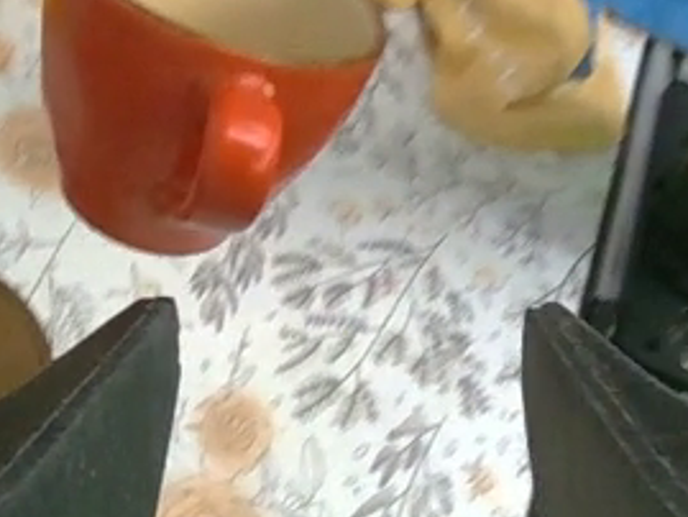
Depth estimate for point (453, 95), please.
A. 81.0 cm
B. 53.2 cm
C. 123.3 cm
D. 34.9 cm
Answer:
B
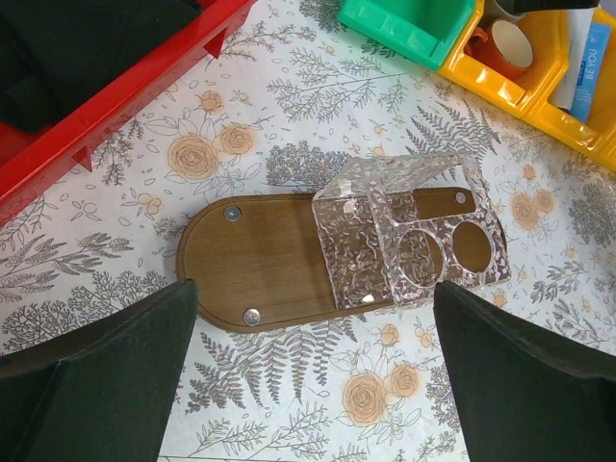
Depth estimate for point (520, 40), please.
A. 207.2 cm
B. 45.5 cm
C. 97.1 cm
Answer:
B
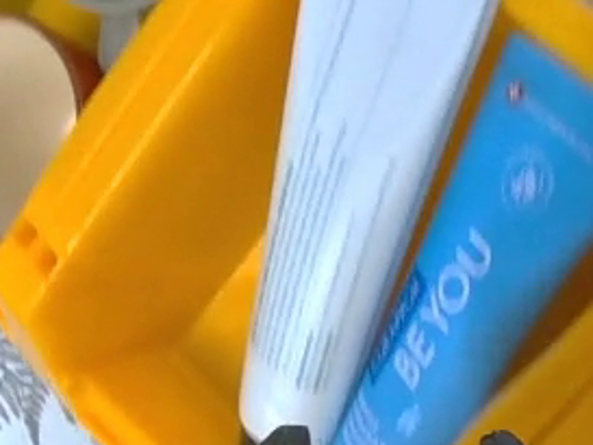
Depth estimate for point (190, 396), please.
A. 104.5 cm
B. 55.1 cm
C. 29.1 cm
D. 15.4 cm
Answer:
C
